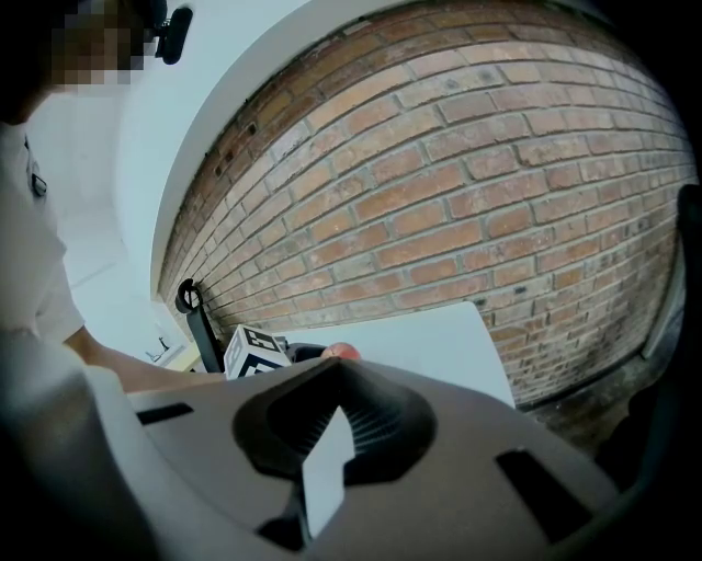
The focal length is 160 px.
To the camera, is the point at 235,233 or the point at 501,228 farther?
the point at 235,233

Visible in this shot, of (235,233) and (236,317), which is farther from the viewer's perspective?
(236,317)

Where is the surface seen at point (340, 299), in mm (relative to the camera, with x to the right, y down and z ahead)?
(-25, 58, 456)

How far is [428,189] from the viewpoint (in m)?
0.276

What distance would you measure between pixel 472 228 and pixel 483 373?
0.854 ft

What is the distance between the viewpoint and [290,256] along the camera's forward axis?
449mm

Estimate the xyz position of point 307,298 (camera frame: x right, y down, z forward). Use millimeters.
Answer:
(-128, 60, 495)

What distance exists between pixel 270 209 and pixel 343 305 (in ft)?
1.086

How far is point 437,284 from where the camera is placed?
1.152 ft

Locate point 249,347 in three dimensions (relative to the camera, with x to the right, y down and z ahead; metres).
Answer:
(-0.121, 0.084, 0.175)

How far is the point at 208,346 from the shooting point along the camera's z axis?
0.597 meters

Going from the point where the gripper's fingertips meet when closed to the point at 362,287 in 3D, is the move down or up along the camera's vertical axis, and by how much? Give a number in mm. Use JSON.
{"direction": "up", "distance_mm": 31}

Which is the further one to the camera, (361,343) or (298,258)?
(298,258)

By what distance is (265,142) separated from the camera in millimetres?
321

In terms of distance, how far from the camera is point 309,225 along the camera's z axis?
0.389 metres

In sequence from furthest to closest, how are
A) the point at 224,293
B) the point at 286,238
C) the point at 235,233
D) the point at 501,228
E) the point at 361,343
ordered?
1. the point at 224,293
2. the point at 235,233
3. the point at 286,238
4. the point at 361,343
5. the point at 501,228

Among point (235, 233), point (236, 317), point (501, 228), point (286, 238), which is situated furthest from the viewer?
point (236, 317)

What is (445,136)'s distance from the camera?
22.1cm

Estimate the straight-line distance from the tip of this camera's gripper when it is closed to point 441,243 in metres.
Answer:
0.310

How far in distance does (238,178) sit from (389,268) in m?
0.496

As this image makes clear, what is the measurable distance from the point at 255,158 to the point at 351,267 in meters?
0.393

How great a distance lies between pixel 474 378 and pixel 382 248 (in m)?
0.295

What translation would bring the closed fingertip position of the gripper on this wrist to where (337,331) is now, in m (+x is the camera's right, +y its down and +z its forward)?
(-0.030, 0.102, 0.370)

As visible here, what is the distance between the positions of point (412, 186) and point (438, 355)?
317 millimetres

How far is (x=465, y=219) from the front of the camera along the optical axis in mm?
276

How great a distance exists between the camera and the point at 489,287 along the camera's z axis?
1.017 feet

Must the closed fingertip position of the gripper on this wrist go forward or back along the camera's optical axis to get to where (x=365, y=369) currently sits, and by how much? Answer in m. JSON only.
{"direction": "back", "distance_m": 0.019}
